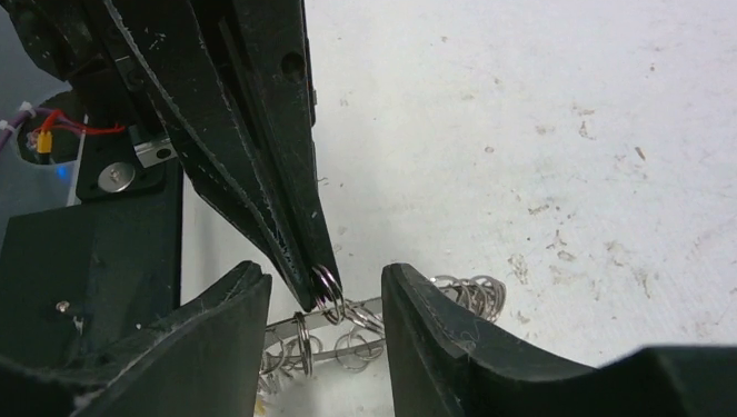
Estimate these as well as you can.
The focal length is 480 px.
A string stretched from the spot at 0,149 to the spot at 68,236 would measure 132 mm.
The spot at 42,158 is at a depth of 386 mm.
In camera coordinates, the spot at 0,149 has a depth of 396 mm.
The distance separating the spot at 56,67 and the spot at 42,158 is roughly 101 mm.
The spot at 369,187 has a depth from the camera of 364 mm.
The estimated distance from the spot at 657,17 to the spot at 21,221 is 574 mm.
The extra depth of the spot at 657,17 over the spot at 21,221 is 106 mm.
